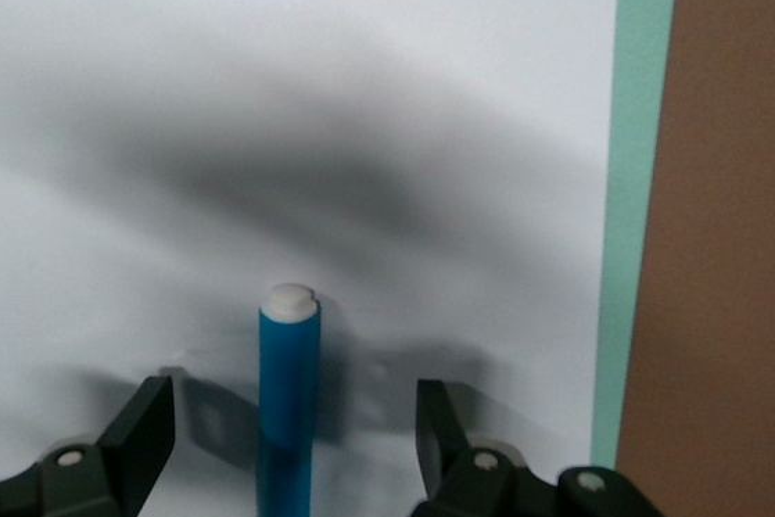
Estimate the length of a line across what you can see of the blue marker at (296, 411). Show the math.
Actual size ~ 1.6 cm
Opposite edges: (259, 411), (317, 412)
Apparent size = sqrt((317 - 259)**2 + (412 - 411)**2) = 58 px
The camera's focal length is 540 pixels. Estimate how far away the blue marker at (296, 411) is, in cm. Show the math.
Depth = focal length * actual size / apparent size = 540 * 1.6 / 58 = 14.9 cm
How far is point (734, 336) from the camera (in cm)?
15.5
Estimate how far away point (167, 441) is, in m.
0.149
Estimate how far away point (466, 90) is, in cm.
13.9
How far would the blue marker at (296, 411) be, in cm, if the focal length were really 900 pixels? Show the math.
Depth = focal length * actual size / apparent size = 900 * 1.6 / 58 = 24.8 cm
